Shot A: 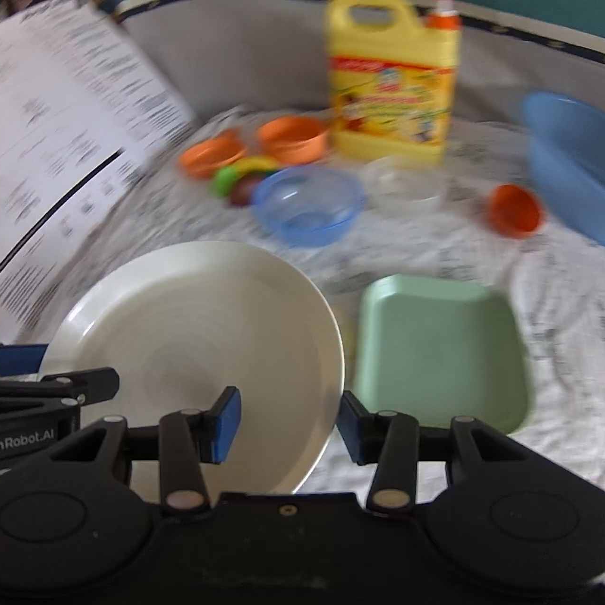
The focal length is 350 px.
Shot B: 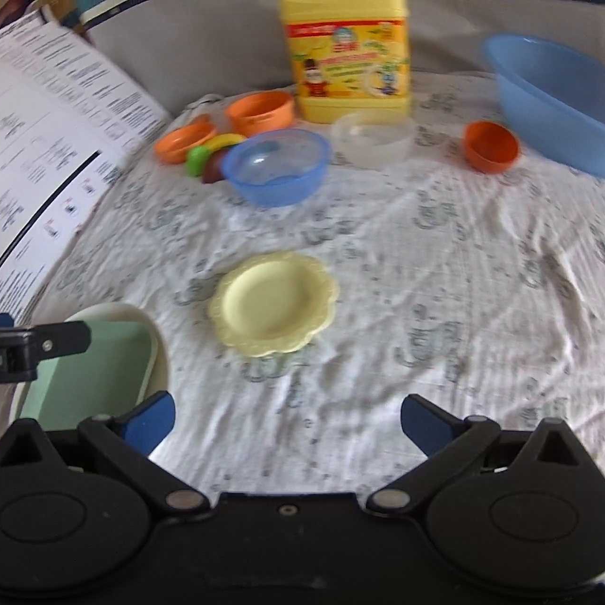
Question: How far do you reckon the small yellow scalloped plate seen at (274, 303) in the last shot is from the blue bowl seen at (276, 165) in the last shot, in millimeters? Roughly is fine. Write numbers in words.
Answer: One hundred eighty-four millimetres

